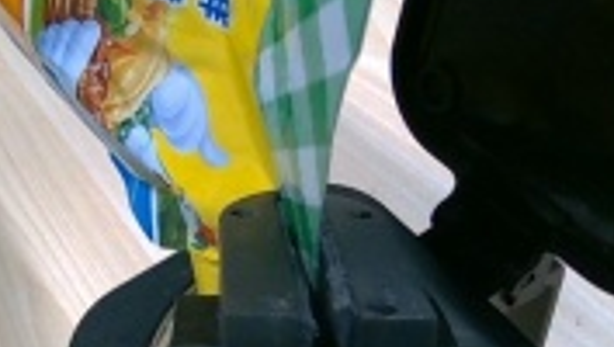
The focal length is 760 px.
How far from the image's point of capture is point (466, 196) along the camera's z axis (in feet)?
0.502

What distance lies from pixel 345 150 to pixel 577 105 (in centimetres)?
16.1

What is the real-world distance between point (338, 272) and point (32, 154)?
241 millimetres

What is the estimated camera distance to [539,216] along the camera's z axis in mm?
140

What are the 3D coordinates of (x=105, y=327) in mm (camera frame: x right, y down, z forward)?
(-37, 28, 135)

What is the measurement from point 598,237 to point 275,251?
0.217 feet

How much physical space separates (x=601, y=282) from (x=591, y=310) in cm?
11.2

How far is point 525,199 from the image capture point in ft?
0.466

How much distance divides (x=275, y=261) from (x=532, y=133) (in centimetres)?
6.8

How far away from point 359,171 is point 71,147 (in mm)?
116

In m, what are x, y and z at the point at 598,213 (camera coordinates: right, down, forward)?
(0.048, 0.007, 0.131)

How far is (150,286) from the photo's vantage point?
145 millimetres

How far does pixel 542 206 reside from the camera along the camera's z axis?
0.139 metres

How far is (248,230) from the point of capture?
0.096m

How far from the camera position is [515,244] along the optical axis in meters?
0.146

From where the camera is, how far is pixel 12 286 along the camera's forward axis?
253 millimetres

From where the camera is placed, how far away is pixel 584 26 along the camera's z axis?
12.5cm

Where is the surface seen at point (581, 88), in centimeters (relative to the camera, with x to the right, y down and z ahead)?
(4.4, -1.4, 12.8)
